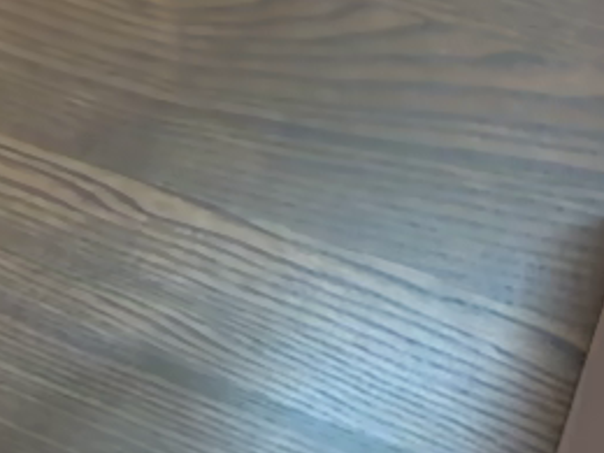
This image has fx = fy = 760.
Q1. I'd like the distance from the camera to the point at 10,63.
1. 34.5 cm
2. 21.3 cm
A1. 1

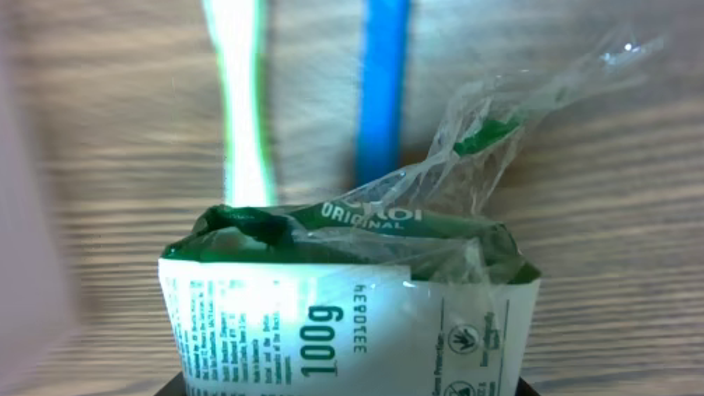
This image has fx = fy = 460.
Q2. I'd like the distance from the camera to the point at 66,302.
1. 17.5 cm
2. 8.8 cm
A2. 1

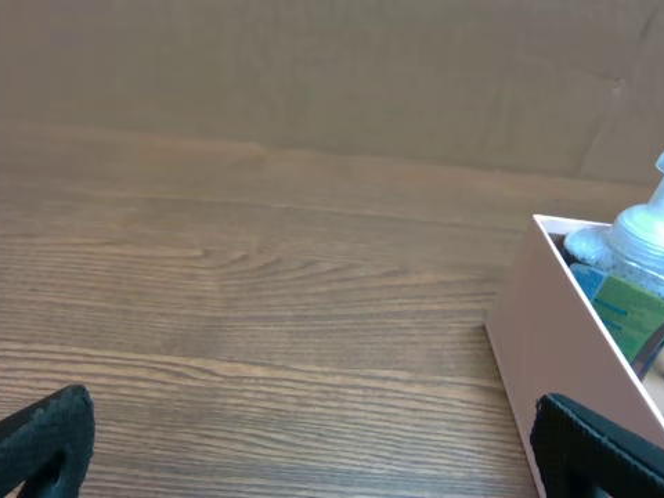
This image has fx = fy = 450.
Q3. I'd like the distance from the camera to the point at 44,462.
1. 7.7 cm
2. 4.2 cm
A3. 1

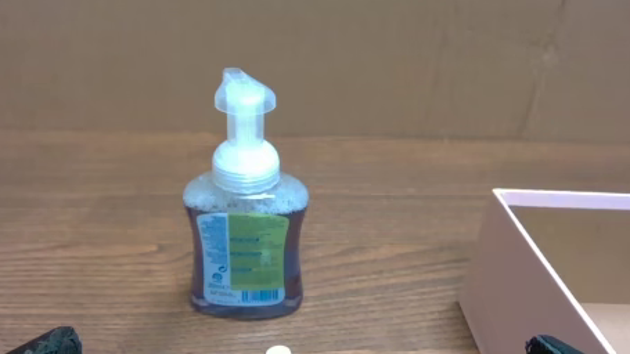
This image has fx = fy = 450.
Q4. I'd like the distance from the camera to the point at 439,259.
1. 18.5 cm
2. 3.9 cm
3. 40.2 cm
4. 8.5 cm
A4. 3

